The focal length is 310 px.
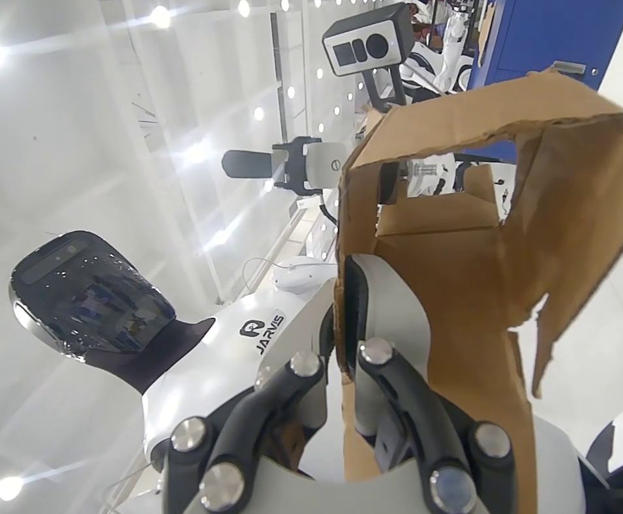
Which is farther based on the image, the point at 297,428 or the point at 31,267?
the point at 31,267

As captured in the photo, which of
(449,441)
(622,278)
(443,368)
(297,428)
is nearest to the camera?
(449,441)

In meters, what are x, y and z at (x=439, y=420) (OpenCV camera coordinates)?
(0.029, 0.036, 0.065)

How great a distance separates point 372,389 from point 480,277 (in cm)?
11.8

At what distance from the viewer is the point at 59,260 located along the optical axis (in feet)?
1.512

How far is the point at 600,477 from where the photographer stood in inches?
23.32

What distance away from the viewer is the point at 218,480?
57mm

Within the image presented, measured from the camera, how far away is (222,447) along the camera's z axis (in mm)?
66

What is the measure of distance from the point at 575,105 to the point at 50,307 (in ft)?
1.879

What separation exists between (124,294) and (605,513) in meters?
1.044

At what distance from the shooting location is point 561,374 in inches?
53.97

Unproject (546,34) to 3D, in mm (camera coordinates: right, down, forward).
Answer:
(760, -722, 956)

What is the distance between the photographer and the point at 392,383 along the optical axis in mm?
75

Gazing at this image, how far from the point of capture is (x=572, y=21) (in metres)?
0.905

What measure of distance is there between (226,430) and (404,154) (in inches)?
3.69

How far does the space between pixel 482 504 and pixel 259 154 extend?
0.254m

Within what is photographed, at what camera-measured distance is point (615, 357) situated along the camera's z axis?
108.1 centimetres

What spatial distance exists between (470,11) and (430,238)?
2252 mm

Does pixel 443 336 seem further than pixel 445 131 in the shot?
Yes

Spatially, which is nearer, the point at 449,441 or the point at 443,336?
the point at 449,441

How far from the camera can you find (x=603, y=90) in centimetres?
53.2

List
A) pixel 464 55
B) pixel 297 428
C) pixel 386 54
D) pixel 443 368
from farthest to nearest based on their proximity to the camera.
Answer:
pixel 464 55 > pixel 386 54 > pixel 443 368 > pixel 297 428

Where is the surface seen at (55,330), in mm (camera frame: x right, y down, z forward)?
(-363, 104, 442)
